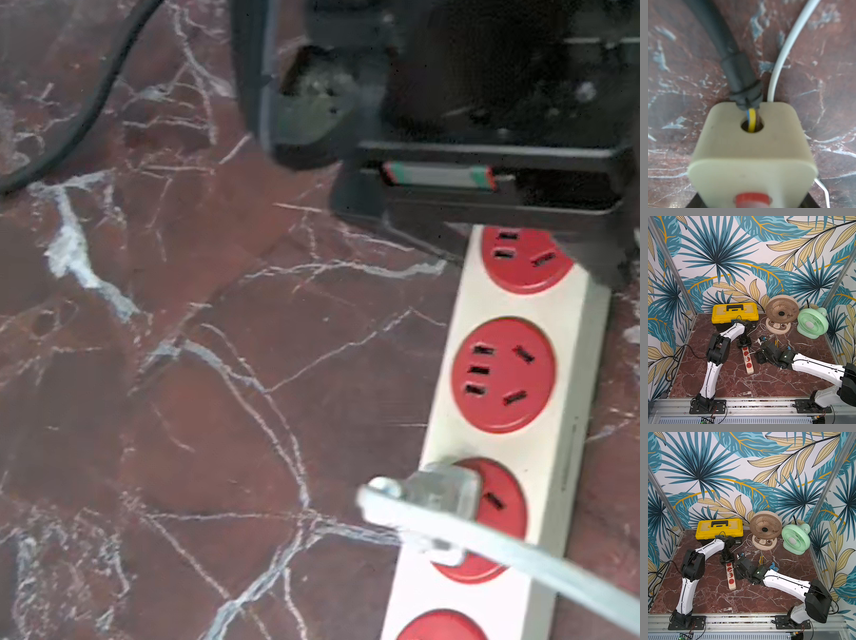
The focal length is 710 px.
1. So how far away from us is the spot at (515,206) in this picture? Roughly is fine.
18 centimetres.
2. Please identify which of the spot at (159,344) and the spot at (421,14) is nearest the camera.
The spot at (421,14).
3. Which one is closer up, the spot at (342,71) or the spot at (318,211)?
The spot at (342,71).
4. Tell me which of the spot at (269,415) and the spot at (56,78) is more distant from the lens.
The spot at (56,78).
